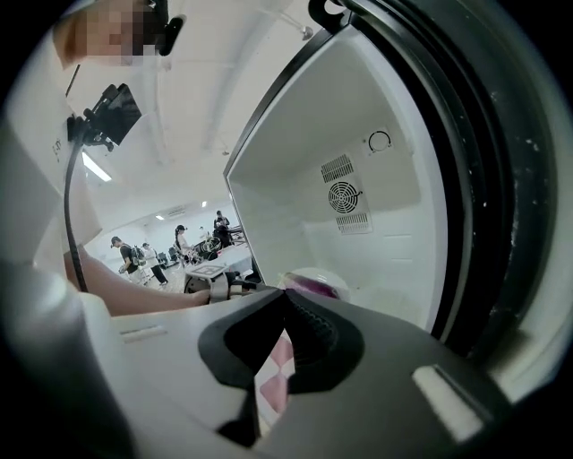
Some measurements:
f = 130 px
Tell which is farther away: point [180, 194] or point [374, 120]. point [180, 194]
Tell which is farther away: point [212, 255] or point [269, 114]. point [212, 255]
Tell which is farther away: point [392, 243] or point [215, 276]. point [392, 243]
